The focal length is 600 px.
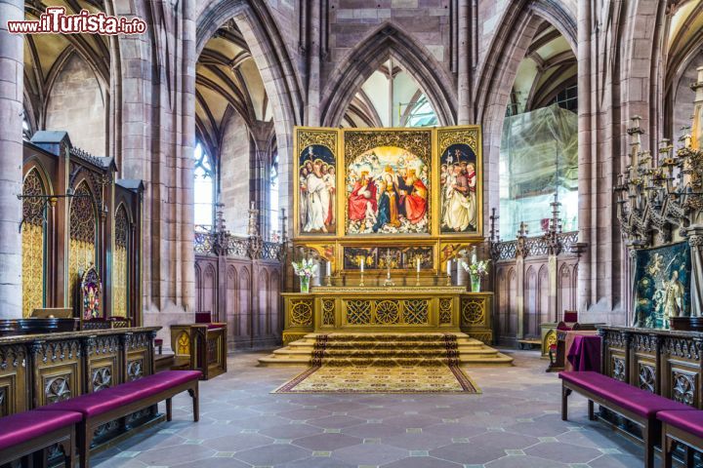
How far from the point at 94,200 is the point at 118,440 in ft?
15.5

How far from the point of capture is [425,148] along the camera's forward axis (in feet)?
41.7

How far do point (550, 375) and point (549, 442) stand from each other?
14.4ft

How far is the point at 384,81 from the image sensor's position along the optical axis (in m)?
24.5

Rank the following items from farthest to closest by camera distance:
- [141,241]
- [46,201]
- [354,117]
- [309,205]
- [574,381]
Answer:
[354,117] > [309,205] > [141,241] > [46,201] > [574,381]

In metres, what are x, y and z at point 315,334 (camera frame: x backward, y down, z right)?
(-11.37, 1.93, -0.68)

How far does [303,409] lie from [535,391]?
3.08 meters

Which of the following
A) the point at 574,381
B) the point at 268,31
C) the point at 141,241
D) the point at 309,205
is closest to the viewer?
the point at 574,381

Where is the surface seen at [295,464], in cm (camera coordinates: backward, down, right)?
(-439, 170, -41)

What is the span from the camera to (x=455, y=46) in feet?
57.4

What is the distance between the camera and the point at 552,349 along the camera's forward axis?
32.3 feet

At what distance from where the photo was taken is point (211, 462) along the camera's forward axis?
4.42m

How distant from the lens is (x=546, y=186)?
2158cm

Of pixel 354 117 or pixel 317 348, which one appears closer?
pixel 317 348

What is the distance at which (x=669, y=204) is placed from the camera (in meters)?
8.02

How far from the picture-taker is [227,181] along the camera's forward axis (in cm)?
2494

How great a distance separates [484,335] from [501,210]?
11982mm

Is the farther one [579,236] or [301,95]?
[301,95]

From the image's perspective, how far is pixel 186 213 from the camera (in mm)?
11383

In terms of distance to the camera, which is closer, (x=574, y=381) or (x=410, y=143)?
(x=574, y=381)

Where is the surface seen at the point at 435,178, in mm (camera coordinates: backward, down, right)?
(-12523, -1159, 1775)

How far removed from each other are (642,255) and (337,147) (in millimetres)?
6317

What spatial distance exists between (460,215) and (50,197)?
779 cm
